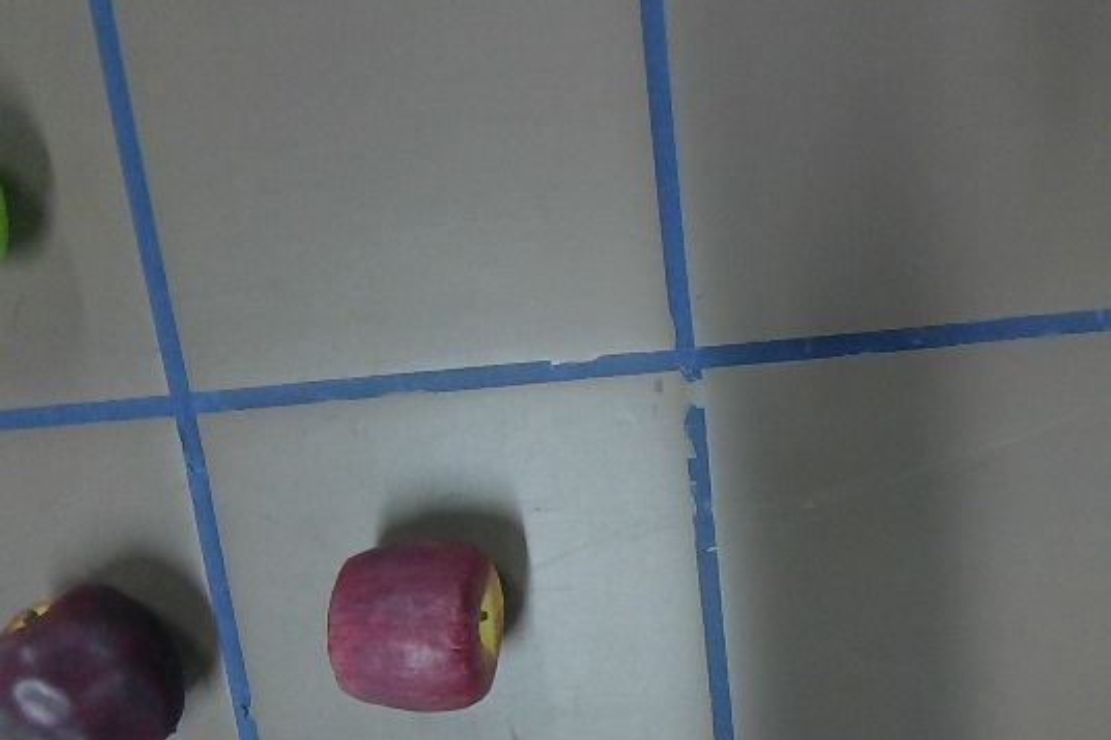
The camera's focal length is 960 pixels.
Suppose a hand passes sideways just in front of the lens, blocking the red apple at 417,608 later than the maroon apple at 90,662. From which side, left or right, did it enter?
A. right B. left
B
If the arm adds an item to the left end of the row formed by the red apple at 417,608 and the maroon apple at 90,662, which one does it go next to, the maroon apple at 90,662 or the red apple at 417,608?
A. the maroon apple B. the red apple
A
